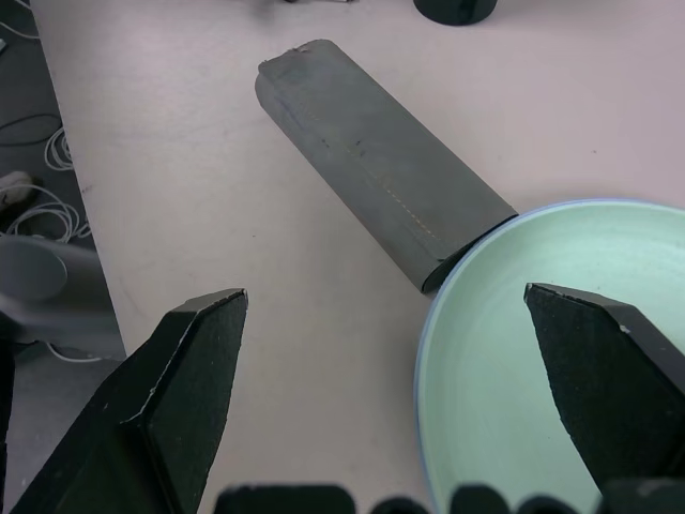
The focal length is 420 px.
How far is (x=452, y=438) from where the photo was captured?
13.3 cm

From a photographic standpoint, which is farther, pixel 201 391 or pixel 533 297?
pixel 533 297

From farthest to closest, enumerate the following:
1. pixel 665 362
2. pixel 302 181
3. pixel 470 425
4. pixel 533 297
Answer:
pixel 302 181
pixel 470 425
pixel 533 297
pixel 665 362

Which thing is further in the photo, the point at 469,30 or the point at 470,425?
the point at 469,30

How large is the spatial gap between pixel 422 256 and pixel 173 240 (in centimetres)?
10.9

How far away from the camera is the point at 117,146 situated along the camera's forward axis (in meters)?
0.21

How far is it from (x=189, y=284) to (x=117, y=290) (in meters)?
0.03

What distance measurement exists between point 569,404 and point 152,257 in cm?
16.5

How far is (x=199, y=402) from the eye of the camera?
0.233ft

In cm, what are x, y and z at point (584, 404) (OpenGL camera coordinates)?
(4.6, -2.7, -7.7)

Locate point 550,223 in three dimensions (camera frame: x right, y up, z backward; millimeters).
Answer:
(87, 14, -171)

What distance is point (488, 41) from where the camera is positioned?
0.806 feet

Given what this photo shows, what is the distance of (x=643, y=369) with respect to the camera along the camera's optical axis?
6.4cm

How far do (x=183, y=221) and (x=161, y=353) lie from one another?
13.8cm

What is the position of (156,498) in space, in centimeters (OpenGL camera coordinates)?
(-2.7, -3.5, -6.1)

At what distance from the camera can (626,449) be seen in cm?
6.8

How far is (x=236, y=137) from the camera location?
216mm

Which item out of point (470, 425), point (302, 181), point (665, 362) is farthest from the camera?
point (302, 181)

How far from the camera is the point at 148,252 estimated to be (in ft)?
0.60

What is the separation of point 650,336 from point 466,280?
0.09 m

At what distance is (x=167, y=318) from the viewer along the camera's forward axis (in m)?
0.07

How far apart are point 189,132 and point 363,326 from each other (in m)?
0.14

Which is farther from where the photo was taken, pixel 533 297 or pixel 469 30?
pixel 469 30
